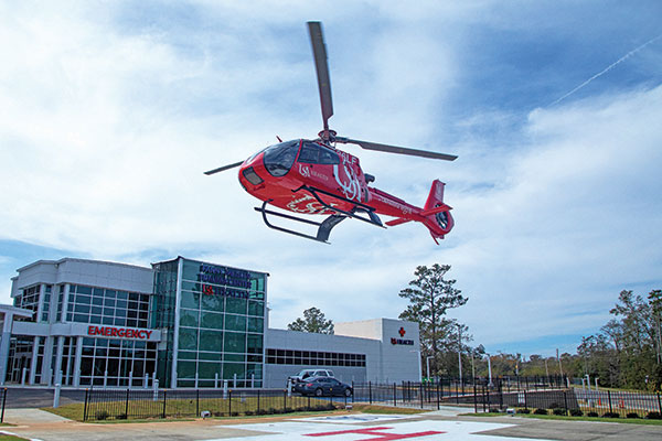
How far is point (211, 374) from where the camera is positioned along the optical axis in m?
36.0

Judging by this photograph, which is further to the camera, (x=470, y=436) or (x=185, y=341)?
(x=185, y=341)

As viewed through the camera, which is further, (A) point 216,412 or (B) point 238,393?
(B) point 238,393

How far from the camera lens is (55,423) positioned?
1673 centimetres

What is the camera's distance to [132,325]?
3562cm

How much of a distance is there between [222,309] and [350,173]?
24724 mm

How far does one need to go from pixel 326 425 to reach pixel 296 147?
10058 millimetres

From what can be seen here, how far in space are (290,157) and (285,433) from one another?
8.09m

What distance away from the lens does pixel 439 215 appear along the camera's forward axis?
21516 millimetres

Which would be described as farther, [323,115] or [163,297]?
[163,297]

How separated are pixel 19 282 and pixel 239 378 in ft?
56.6

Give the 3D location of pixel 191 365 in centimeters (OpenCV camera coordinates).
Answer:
(-952, 989, 3491)

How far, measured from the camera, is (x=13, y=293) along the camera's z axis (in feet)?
123

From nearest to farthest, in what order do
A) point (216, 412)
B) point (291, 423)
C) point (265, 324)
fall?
point (291, 423) → point (216, 412) → point (265, 324)

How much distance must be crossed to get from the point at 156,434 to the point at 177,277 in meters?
22.3

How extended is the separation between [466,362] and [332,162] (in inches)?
2756

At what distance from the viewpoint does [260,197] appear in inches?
584

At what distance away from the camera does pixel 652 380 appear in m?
52.1

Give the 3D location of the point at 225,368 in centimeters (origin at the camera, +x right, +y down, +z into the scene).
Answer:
(-760, 1070, 3691)

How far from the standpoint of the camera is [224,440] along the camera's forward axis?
1318cm

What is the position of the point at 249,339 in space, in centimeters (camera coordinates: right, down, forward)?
(-621, 908, 3919)

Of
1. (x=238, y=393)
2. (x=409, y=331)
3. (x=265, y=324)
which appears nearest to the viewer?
(x=238, y=393)

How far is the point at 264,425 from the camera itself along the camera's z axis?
58.8 ft
